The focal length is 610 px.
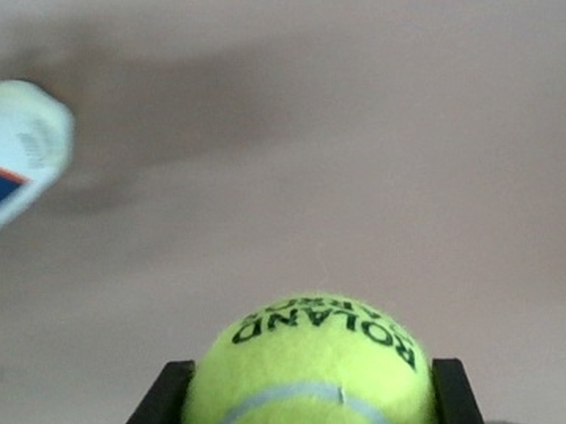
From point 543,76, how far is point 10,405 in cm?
52.5

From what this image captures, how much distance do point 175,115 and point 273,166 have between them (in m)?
0.078

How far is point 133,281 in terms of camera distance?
1.669 ft

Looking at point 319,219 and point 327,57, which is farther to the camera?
point 319,219

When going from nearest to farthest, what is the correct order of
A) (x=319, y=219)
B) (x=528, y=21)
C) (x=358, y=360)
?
(x=358, y=360) < (x=528, y=21) < (x=319, y=219)

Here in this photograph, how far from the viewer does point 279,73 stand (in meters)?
0.420

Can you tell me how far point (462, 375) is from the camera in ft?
0.474

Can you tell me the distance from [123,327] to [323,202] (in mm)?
202

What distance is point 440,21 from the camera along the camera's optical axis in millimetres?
393

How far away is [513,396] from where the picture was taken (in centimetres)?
53.0

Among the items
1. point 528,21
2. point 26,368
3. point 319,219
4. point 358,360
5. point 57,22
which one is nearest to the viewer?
point 358,360

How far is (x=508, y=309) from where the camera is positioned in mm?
490

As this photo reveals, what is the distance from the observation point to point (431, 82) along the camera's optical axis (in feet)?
1.353

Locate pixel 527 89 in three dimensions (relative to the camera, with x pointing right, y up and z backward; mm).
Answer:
(171, 86, -407)

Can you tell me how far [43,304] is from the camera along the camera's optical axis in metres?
0.526

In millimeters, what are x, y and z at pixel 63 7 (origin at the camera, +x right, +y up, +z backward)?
(-146, 137, -415)

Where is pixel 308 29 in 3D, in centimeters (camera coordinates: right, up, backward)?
(1.7, 12.3, -40.4)

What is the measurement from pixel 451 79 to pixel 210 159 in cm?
18.3

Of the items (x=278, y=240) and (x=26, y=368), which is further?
(x=26, y=368)

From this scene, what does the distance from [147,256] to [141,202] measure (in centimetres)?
4.6

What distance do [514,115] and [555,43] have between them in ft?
0.187

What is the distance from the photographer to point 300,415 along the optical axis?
127 millimetres

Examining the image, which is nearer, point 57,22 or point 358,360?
point 358,360
